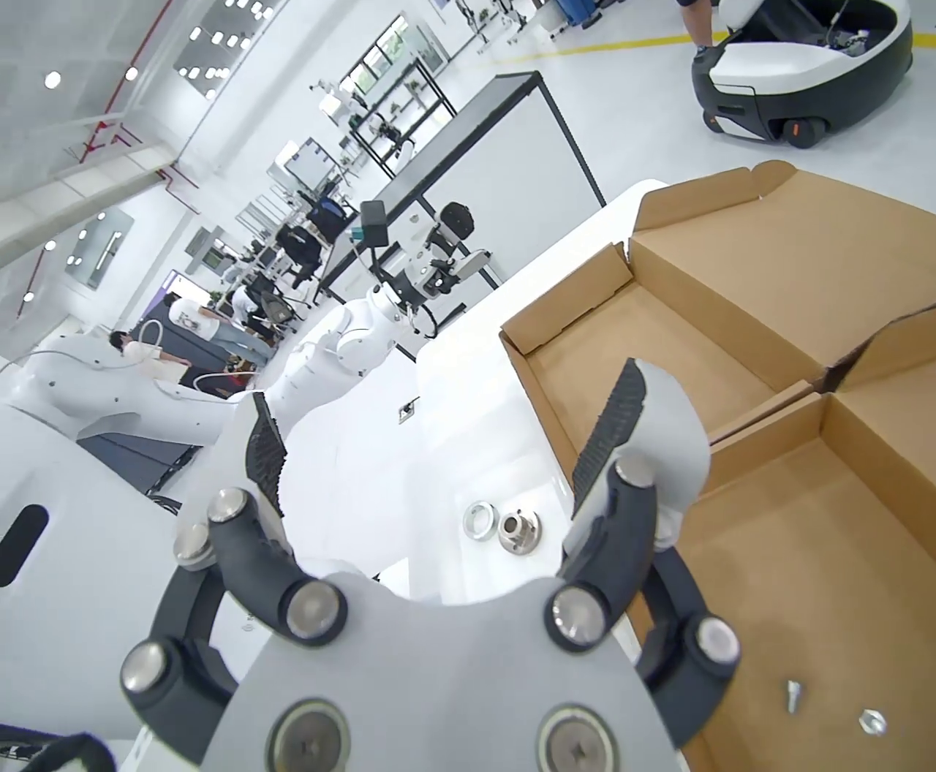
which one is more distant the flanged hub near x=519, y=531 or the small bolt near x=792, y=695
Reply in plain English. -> Comparing the flanged hub near x=519, y=531 with the small bolt near x=792, y=695, the object at greater depth is the flanged hub.
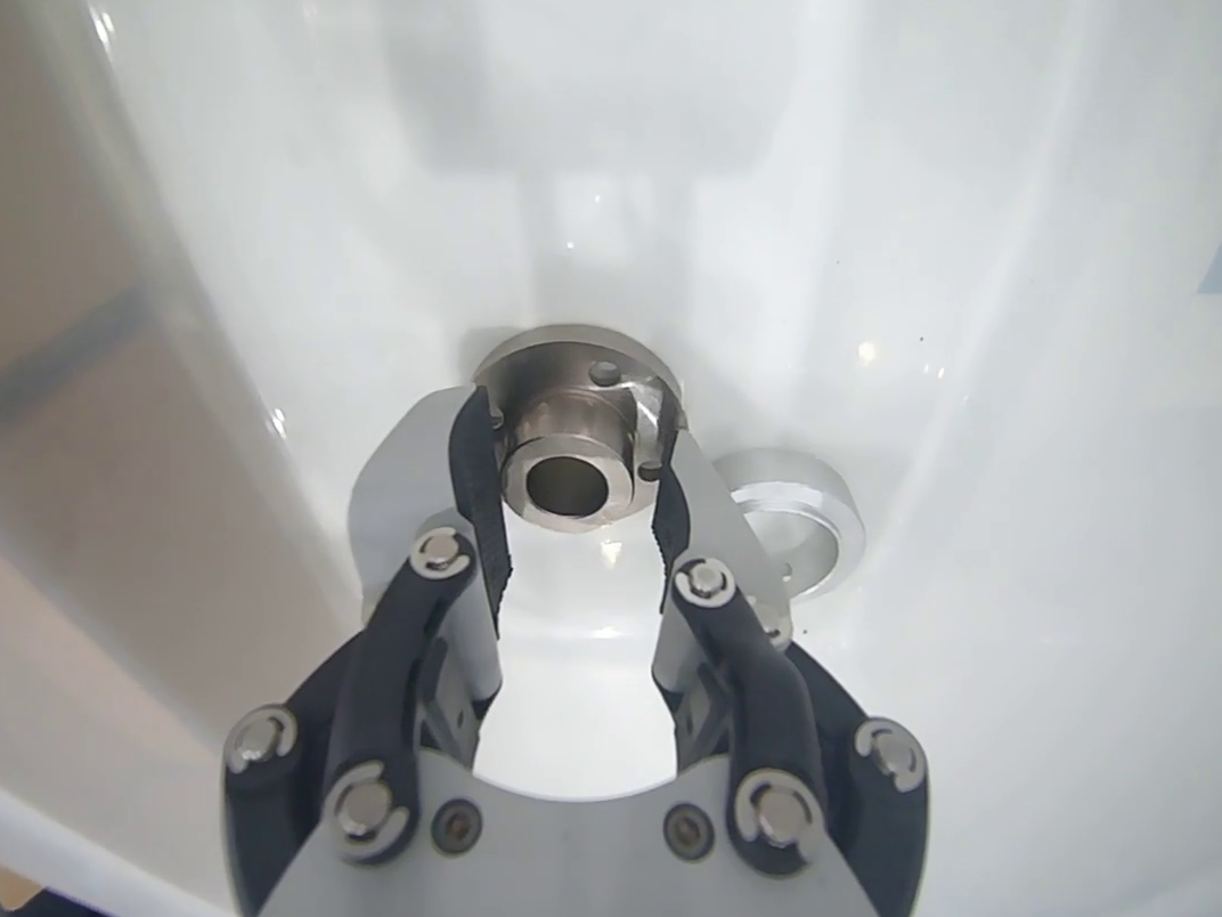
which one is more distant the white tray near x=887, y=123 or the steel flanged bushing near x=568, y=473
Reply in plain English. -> Comparing the white tray near x=887, y=123 with the steel flanged bushing near x=568, y=473, the object at greater depth is the steel flanged bushing.
